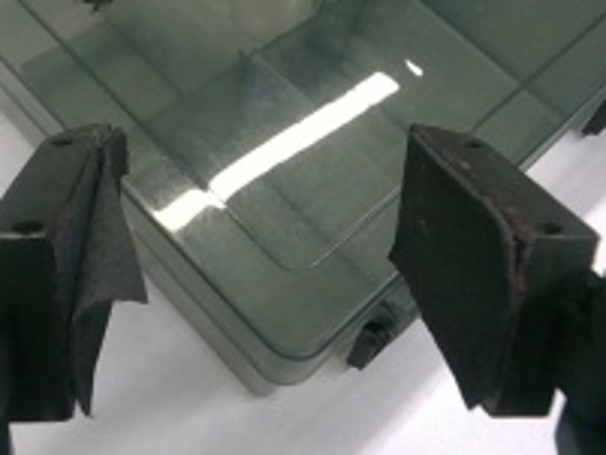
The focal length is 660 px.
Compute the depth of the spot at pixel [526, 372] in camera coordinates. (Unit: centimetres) 8.8 cm or so.
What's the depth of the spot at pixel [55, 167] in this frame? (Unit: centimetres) I'd estimate 9.0 cm.
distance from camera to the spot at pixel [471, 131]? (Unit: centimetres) I'd estimate 16.6 cm.
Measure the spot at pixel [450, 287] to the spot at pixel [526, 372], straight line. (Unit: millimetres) Somewhere around 16 mm.
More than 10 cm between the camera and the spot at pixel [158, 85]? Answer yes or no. yes
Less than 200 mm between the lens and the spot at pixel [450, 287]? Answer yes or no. yes
